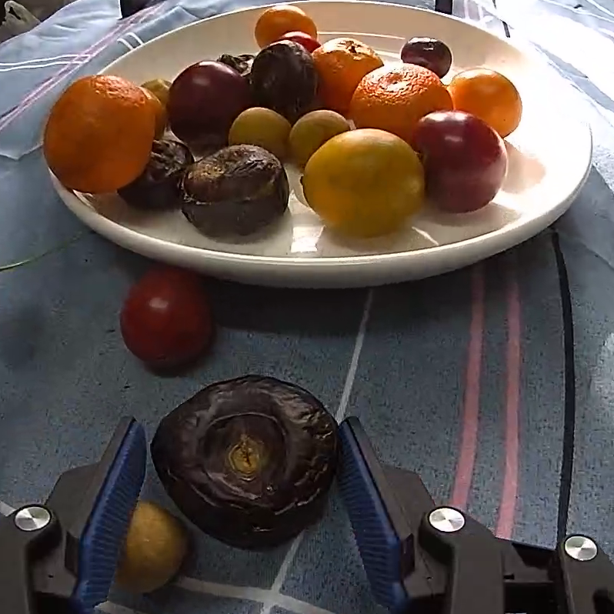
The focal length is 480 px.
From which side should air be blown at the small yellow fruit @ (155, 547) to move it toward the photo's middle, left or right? left
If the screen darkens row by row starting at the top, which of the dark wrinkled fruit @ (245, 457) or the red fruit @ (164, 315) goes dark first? the red fruit
